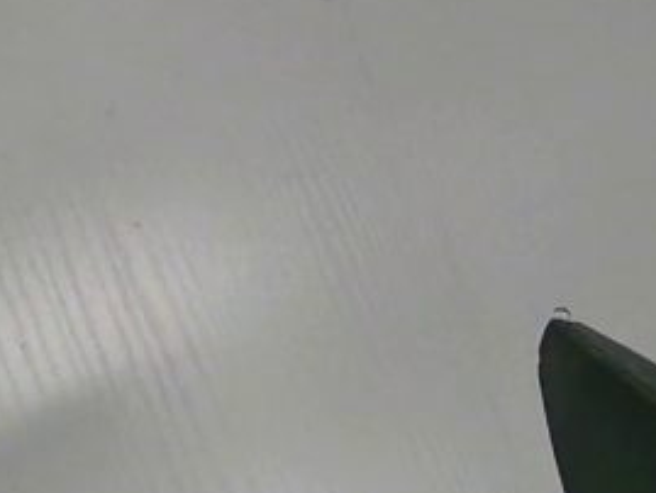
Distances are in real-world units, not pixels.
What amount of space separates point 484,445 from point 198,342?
0.105 meters

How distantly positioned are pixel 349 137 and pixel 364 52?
0.030 metres

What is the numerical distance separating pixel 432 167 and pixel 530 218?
0.043 m

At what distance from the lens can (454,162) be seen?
0.328m

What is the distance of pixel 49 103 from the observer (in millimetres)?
264

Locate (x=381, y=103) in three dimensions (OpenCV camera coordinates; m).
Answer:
(0.017, -0.047, 0.317)

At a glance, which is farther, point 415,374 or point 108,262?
point 415,374

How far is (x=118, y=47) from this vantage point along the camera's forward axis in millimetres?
275

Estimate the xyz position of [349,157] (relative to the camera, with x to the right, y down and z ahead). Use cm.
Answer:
(0.7, -2.9, 30.8)

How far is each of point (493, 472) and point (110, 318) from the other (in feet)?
0.453

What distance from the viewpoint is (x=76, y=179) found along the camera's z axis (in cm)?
26.5

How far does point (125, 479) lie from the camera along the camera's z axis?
261 mm

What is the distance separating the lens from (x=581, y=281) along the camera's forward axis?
34.7 centimetres

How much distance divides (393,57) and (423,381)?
0.352ft

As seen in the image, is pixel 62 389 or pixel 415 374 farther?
pixel 415 374

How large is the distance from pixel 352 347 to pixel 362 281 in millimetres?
21

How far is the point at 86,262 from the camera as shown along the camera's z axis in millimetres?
263

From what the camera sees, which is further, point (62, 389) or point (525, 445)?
point (525, 445)

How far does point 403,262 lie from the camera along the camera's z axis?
12.32 inches

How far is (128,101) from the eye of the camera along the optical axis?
27.5 cm

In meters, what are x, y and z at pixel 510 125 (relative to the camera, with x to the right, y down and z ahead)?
(0.064, -0.043, 0.341)
